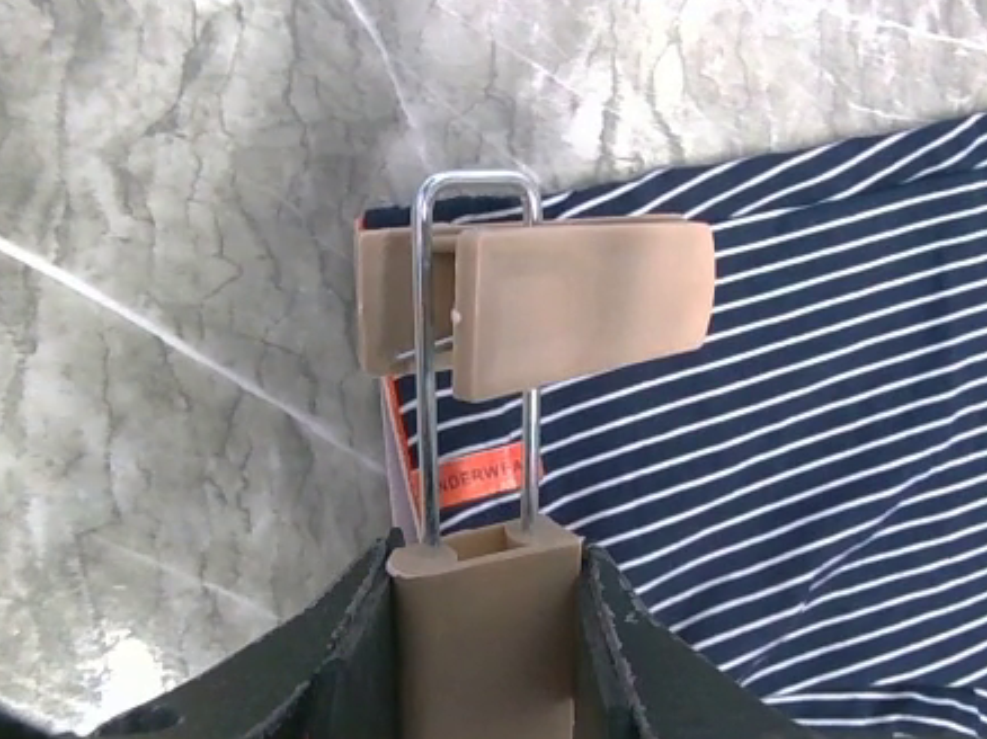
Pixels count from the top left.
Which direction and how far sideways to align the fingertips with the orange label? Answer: 0.005 m to the left
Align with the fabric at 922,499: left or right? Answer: right
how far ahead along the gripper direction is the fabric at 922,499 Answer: ~0.060 m
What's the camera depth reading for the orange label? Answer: ~0.196 m
